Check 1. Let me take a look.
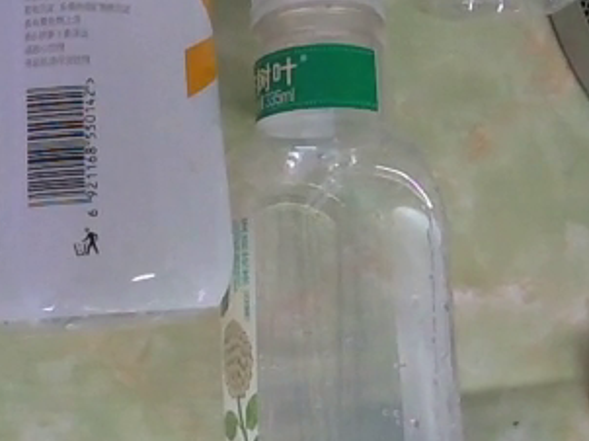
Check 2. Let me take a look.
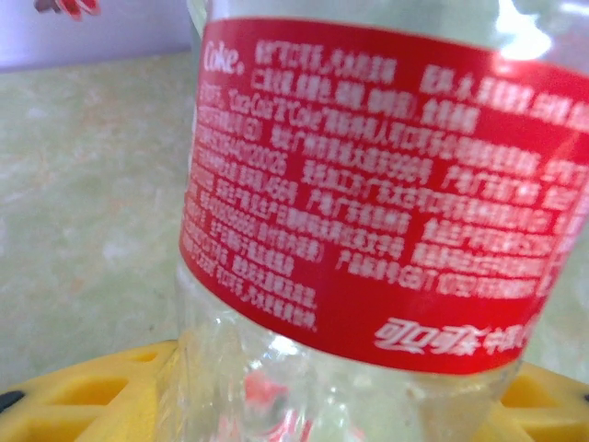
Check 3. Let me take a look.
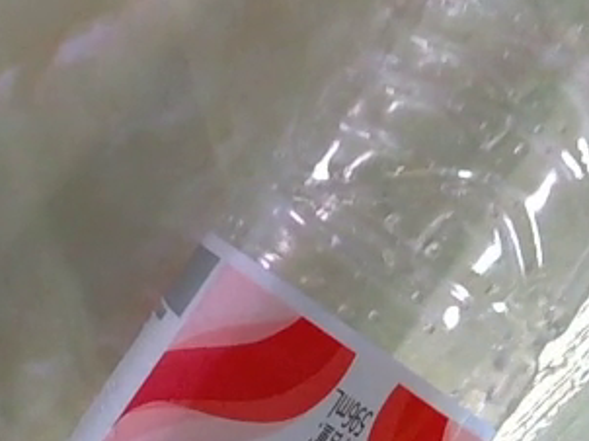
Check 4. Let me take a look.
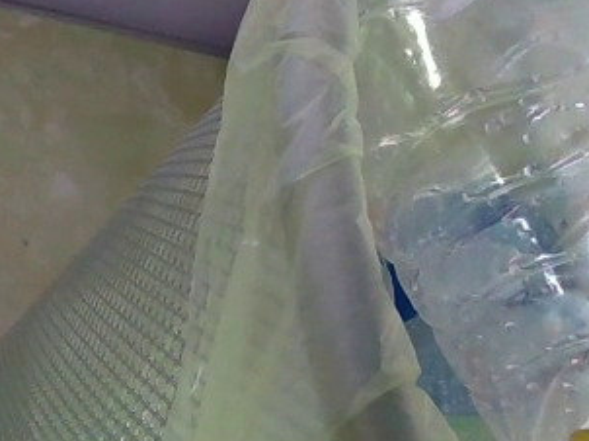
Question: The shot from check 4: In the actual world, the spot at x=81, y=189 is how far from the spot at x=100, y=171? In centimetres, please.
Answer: 2.0 cm

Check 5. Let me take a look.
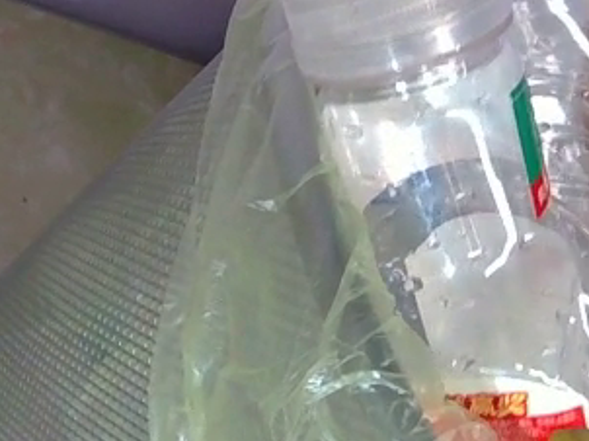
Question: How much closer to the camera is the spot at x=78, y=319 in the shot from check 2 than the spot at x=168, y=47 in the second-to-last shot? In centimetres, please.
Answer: 20.6 cm

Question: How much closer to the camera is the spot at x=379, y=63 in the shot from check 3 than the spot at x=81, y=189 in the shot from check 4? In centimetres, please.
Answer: 23.6 cm

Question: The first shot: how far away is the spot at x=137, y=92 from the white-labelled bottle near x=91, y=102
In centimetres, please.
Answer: 1.1 cm

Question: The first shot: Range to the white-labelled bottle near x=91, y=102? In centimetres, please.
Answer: 16.8 cm

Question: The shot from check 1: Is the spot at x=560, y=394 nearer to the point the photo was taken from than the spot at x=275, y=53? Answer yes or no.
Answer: No

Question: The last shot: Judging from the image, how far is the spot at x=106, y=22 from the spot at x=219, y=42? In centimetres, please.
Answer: 10.3 cm

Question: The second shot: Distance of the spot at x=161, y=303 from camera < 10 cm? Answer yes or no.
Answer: No

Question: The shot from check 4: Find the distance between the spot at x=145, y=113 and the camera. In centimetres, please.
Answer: 47.1 cm

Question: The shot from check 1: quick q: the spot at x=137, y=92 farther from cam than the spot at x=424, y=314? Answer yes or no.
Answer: No

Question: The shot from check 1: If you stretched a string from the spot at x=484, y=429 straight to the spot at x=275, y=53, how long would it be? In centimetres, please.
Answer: 15.1 cm

